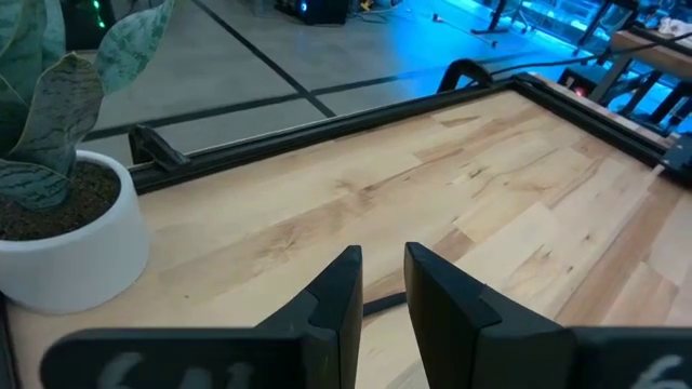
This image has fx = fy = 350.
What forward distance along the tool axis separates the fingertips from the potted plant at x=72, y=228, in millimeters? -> 101
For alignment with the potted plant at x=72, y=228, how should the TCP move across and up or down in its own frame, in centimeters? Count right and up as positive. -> (-18.4, -3.7)
